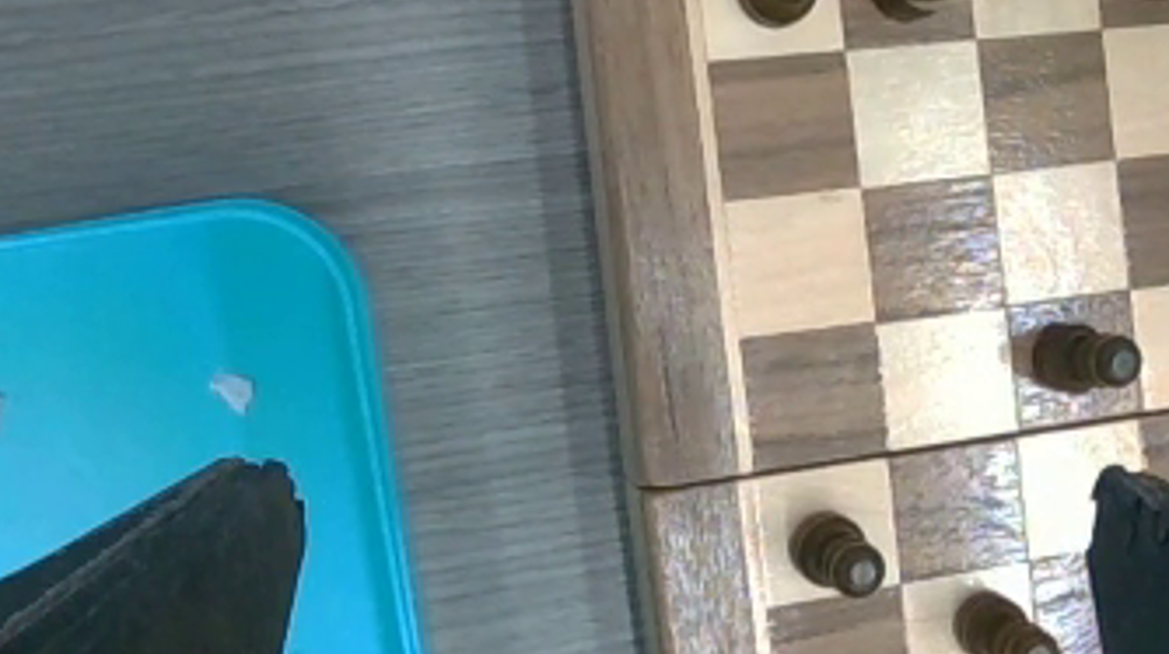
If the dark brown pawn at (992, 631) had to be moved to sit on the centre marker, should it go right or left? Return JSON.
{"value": "left"}

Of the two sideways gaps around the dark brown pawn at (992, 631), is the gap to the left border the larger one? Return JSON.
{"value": "yes"}

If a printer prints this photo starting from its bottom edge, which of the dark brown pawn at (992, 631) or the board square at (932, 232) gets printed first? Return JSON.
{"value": "the dark brown pawn"}

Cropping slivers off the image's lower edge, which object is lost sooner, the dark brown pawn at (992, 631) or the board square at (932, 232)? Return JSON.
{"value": "the dark brown pawn"}

